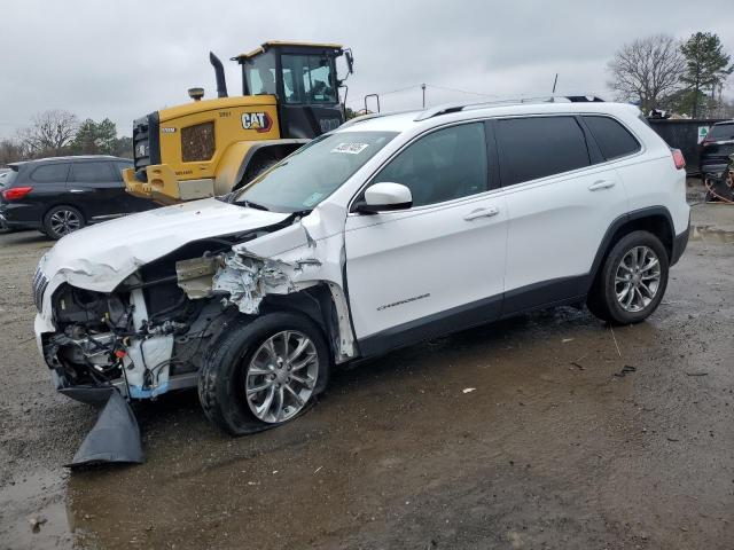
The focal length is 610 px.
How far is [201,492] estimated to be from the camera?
10.4ft

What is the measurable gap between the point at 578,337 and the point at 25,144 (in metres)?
60.4

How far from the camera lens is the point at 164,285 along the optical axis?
3572mm

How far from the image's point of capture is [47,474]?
343 centimetres

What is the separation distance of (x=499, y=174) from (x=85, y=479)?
10.6 feet

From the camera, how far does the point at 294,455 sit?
346 cm

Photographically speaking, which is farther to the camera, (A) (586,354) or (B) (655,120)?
(B) (655,120)

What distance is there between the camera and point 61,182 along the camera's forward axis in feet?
40.7

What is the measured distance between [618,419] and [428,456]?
1.21 meters

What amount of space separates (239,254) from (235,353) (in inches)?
22.0

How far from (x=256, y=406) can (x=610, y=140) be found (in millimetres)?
3470

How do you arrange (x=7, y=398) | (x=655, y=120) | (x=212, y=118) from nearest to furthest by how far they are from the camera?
(x=7, y=398) → (x=212, y=118) → (x=655, y=120)

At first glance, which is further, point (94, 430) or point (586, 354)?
point (586, 354)

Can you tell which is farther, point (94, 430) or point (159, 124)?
point (159, 124)

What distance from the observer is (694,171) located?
18.4m

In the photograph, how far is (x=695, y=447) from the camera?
3320mm

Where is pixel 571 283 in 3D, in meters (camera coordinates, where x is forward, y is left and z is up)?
(4.73, -1.58, -0.07)

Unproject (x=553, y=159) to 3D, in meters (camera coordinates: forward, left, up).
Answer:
(4.63, -1.41, 0.87)

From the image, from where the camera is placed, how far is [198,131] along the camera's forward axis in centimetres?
965

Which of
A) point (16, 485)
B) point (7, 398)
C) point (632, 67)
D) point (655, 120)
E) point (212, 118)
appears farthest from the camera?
point (632, 67)

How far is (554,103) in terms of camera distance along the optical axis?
4.89 metres

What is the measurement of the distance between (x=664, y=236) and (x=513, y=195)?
178 cm

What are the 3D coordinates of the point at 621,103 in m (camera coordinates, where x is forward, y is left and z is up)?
(5.28, -2.18, 1.47)
